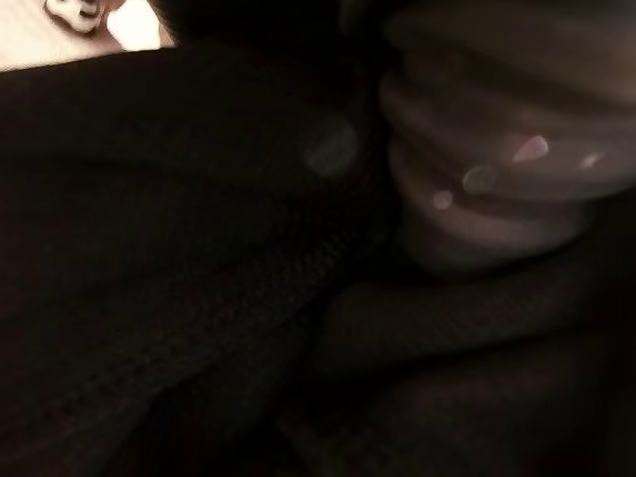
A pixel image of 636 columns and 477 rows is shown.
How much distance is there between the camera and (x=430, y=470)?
42 millimetres

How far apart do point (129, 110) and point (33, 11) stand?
115.9cm

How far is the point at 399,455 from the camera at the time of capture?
44 millimetres

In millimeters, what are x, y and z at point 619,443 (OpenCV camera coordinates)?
(45, 30, 47)

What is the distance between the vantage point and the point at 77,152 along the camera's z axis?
0.053m

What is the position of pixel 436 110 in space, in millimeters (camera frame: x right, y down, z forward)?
(18, -19, 52)

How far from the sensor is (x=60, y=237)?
1.87 inches

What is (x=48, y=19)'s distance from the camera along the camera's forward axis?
2.932ft

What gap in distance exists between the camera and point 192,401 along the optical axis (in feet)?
0.185

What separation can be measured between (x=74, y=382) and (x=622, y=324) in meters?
0.081

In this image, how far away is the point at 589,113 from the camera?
0.043 metres

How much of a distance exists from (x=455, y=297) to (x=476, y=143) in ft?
0.076

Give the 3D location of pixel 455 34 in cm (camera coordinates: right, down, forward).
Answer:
(1.8, -2.6, 4.6)

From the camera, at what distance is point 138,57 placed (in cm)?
5.8

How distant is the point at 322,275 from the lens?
59 millimetres

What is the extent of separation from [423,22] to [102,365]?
6.2 centimetres

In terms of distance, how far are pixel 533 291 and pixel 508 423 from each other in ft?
0.066
